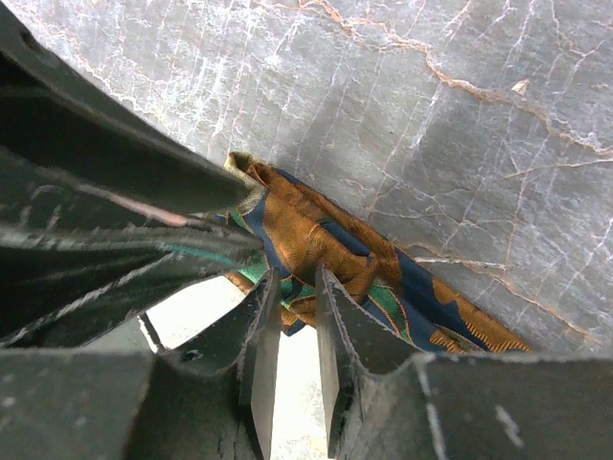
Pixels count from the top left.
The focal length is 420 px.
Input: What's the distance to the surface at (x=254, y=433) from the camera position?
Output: About 7.6 centimeters.
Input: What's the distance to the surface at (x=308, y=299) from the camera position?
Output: About 15.0 centimeters.
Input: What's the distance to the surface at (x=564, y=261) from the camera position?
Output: About 12.2 centimeters.
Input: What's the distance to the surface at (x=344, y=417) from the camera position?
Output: About 6.7 centimeters.
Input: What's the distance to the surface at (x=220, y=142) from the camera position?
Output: About 20.6 centimeters.
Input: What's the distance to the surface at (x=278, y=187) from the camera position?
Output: About 17.0 centimeters.
